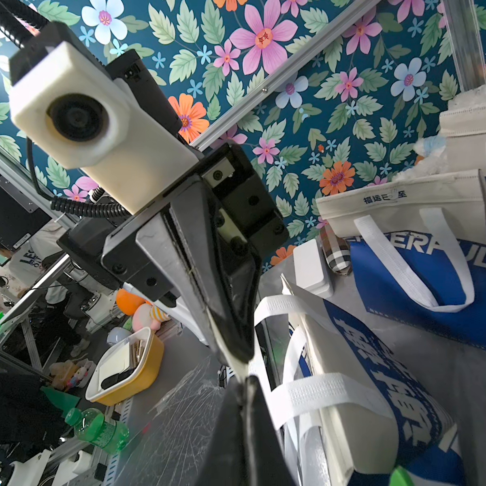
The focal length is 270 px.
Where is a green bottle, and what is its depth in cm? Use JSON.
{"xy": [98, 431], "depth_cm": 65.3}
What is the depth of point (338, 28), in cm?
60.0
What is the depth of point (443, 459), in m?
0.289
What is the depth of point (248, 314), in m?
0.124
